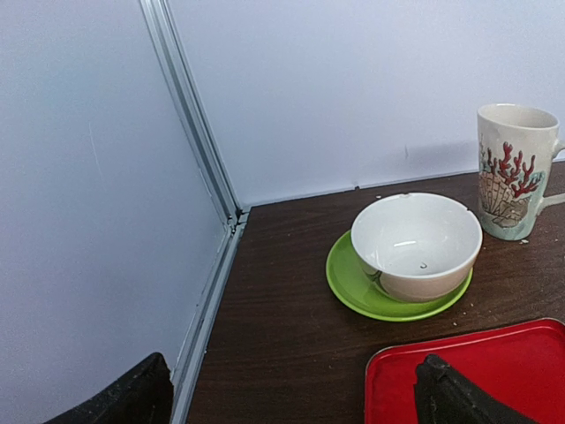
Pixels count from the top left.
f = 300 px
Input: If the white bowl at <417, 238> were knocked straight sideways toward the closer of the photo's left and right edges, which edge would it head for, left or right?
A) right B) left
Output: A)
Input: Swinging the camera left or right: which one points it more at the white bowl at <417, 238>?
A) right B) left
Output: A)
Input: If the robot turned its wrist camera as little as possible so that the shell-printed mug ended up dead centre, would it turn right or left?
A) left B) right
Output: B)
